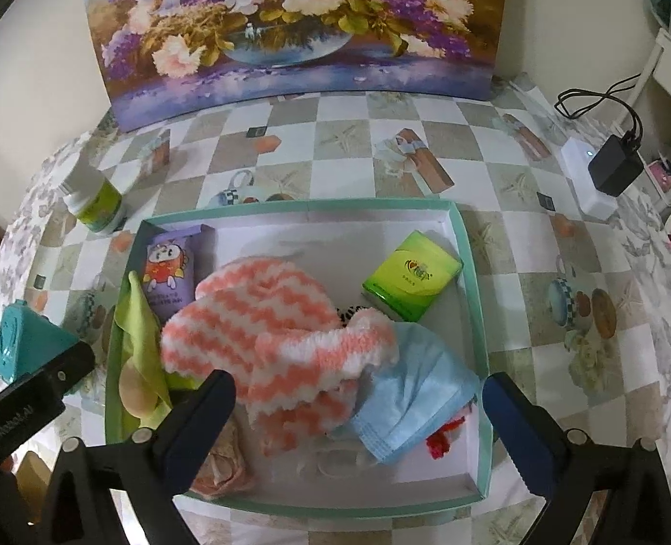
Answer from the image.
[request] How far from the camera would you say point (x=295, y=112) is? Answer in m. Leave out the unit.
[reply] 0.337
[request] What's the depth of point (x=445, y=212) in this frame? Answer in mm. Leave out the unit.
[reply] 236
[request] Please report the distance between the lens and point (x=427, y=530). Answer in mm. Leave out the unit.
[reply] 149
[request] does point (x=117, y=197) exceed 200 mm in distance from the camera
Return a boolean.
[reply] true
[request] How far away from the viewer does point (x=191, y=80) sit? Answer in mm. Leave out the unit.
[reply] 330
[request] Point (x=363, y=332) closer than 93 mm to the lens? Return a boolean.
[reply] false
